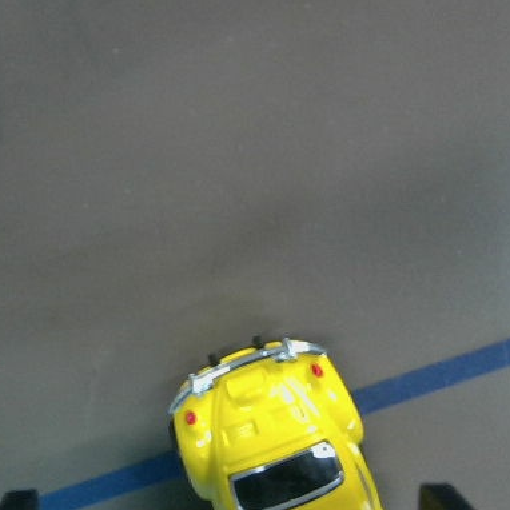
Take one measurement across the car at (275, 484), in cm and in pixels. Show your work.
Physical span ~ 4.0 cm
Endpoints: (214, 506), (363, 454)
Span in pixels = sqrt((363 - 214)**2 + (506 - 454)**2) = 158 px
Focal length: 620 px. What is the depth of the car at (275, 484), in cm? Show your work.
Distance from the camera = focal length * physical span / span in pixels = 620 * 4.0 / 158 = 15.7 cm
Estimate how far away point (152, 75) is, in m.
0.129
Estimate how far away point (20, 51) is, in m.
0.124
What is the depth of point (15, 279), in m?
0.147
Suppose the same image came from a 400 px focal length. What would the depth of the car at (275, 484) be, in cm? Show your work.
Distance from the camera = focal length * physical span / span in pixels = 400 * 4.0 / 158 = 10.1 cm
